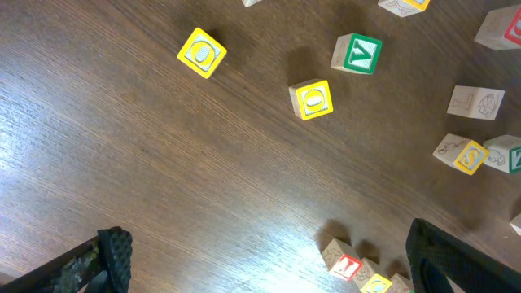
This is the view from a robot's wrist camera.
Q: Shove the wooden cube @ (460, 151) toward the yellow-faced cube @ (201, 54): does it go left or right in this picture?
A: Left.
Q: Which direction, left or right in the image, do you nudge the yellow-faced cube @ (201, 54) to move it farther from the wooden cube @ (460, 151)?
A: Left.
